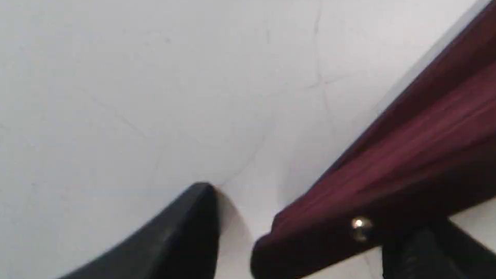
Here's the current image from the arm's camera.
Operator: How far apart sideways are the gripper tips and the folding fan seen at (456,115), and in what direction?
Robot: Roughly 3.0 cm right.
